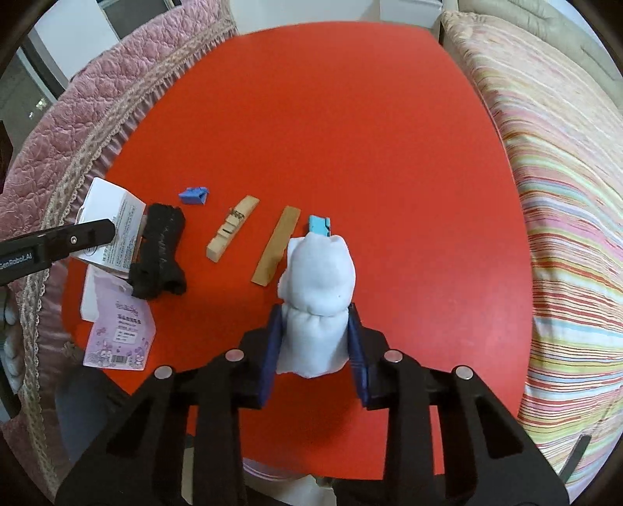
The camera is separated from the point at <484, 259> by 0.14 m.
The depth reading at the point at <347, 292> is 0.10 m.
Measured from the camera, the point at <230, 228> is 0.17 m away.
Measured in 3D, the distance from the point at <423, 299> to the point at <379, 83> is 0.25 m.
